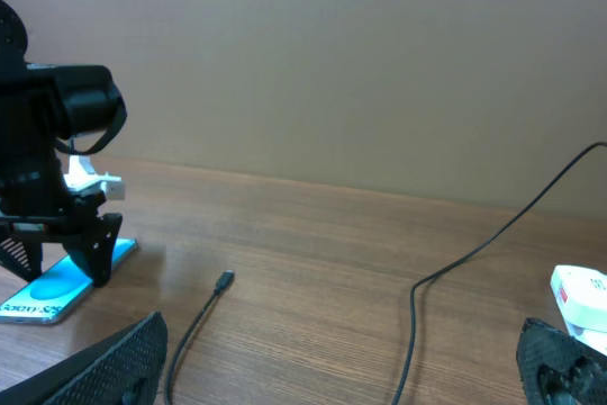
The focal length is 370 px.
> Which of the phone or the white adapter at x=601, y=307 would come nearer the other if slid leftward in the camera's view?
The white adapter.
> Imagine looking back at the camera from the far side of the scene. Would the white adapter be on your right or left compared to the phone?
Left.
